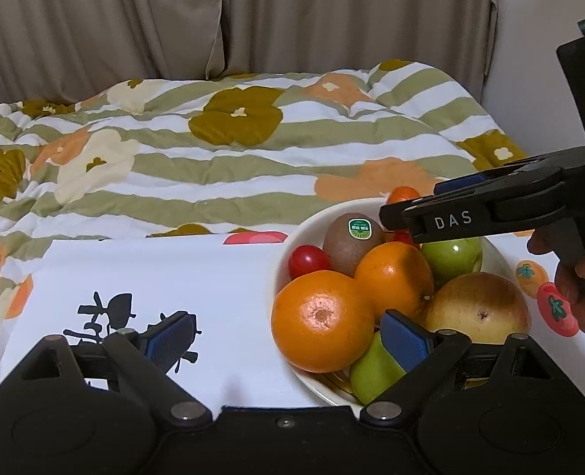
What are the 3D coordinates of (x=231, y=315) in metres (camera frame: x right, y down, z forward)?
(-0.047, 0.061, 0.251)

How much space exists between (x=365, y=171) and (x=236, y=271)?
46.5 centimetres

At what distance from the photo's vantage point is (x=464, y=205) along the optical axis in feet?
0.443

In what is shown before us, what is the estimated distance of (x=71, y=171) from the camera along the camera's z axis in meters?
0.719

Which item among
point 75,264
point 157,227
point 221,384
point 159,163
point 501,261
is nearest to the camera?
point 221,384

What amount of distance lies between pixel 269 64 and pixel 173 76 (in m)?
0.357

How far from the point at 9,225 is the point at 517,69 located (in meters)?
1.638

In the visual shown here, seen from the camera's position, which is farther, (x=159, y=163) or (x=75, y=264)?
(x=159, y=163)

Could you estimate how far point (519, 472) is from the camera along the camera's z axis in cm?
3.5

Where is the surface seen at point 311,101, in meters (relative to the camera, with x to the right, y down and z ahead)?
(0.047, -0.337, 0.772)

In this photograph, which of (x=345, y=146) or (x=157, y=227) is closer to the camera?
(x=157, y=227)

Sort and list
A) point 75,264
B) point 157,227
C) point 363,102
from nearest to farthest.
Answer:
point 75,264
point 157,227
point 363,102

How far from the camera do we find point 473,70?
41.88 inches

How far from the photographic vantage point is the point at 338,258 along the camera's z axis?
24.5 centimetres

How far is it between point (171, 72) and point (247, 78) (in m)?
0.286

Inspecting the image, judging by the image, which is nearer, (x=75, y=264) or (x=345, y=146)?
(x=75, y=264)

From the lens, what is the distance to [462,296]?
0.173m

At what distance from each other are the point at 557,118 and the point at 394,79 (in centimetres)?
55.4

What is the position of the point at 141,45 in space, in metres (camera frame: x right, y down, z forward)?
(-0.562, -0.721, 0.996)

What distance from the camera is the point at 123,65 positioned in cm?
101.5

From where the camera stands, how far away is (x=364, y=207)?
28.8cm

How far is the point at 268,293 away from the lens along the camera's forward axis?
22.4 cm

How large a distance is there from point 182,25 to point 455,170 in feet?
3.011
